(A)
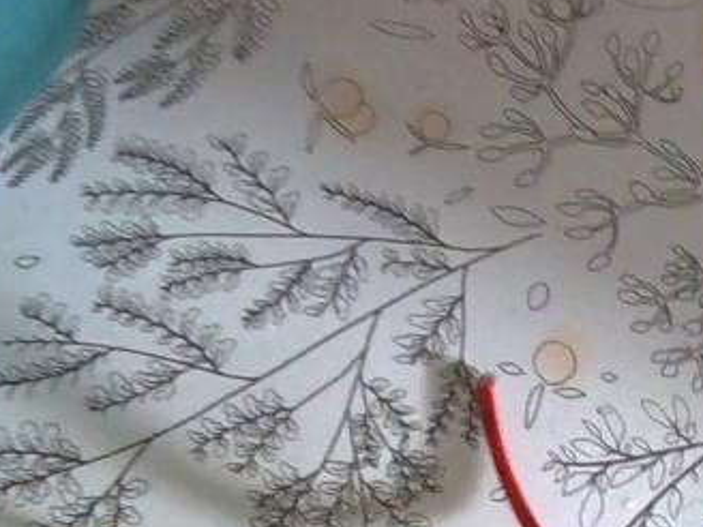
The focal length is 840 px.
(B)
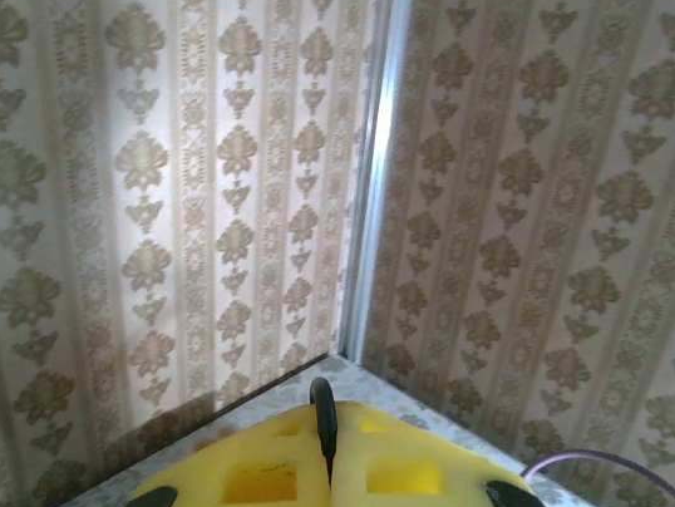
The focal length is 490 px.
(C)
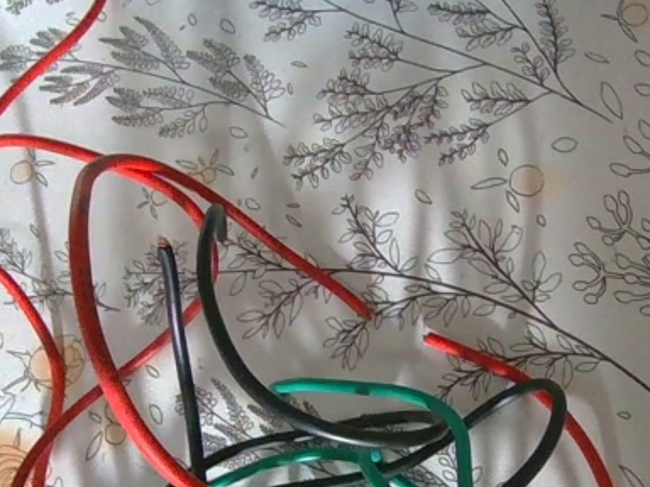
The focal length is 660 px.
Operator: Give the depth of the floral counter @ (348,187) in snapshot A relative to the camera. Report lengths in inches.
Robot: 6.7 in
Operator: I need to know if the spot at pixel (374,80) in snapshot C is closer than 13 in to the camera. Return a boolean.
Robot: true
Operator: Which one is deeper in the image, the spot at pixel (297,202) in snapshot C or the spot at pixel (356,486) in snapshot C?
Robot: the spot at pixel (297,202) in snapshot C
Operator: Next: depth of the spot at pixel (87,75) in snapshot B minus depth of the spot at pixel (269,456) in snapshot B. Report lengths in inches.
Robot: 16.5 in
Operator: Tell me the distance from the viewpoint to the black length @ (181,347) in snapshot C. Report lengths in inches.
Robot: 6.8 in
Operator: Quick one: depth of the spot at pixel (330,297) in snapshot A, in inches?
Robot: 6.4 in
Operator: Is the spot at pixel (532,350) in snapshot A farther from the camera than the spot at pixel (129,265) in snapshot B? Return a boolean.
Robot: false
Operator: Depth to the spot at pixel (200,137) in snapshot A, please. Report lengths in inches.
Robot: 6.6 in
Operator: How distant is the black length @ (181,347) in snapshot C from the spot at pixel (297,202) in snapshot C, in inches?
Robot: 2.0 in
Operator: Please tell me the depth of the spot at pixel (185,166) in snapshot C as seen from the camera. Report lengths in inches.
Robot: 8.2 in
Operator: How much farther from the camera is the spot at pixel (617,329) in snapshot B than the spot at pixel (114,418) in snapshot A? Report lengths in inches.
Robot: 21.0 in
